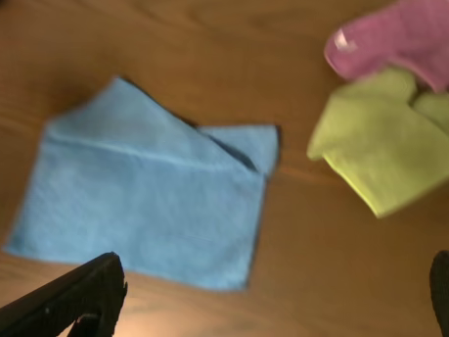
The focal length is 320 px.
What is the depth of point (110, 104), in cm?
45.7
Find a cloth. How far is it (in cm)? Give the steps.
Position in the image: (145, 191)
Endpoints: (37, 159), (260, 213)
Apparent span = sqrt((260 - 37)^2 + (213 - 159)^2) = 229 px
True span: about 31.5 cm
Distance = focal length * true span / apparent span = 320 * 31.5 / 229 = 44.0 cm
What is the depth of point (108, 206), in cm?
41.6
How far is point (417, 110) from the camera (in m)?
0.423
